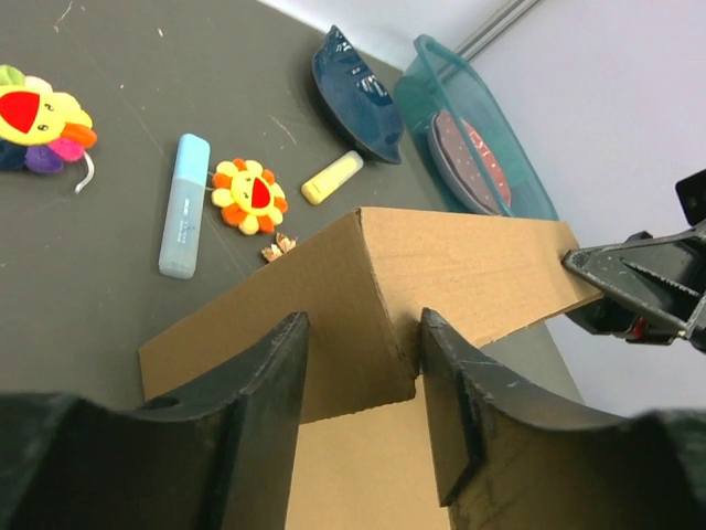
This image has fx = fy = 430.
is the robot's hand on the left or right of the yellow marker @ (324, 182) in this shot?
right
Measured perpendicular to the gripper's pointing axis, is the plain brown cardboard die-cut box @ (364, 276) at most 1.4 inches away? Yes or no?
yes
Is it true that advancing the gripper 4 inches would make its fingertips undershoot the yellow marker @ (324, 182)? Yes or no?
yes
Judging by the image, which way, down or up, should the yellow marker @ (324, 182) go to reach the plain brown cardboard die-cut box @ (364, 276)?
down
